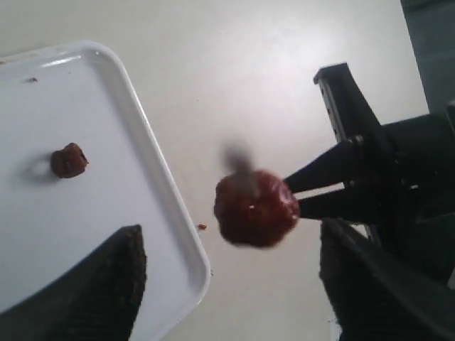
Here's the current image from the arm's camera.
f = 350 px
### Where do I need to move, side to side and up and down, to be pointing at the white tray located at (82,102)? Reply in plain English.
Needs 0.119 m left and 0.011 m up to point at the white tray.

### How far must the jaws travel forward to reach the level of the white tray? Reply in plain English.
0.183 m.

